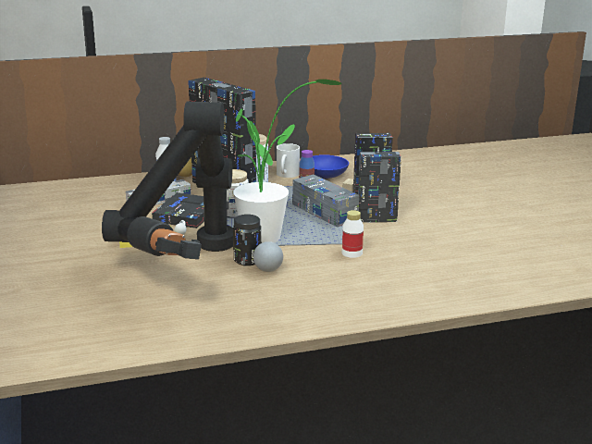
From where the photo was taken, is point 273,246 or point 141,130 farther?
point 141,130

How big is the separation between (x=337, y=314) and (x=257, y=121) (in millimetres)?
1083

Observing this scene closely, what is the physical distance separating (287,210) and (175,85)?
0.60m

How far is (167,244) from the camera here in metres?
1.60

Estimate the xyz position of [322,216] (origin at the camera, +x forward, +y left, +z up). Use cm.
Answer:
(210.0, -6.7, 1.3)

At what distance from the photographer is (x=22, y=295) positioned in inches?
67.91

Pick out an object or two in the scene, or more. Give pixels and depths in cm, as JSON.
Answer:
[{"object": "box", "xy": [181, 210], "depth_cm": 208.8}, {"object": "bottle", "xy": [352, 235], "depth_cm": 188.6}]

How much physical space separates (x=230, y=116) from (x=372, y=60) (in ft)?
2.26

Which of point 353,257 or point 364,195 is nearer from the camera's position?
point 353,257

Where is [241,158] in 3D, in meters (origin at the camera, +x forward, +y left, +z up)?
(2.165, 0.141, 0.165)

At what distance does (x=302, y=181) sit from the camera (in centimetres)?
215.3

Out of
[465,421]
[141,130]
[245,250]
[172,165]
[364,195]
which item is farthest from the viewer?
[141,130]

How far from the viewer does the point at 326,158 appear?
8.081 feet

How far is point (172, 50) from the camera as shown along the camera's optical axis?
15.449 ft

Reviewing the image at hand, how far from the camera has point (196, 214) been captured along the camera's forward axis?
206.7 centimetres

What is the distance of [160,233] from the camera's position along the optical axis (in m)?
1.64

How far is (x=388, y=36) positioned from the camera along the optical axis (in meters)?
4.59

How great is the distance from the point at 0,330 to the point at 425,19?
136.52 inches
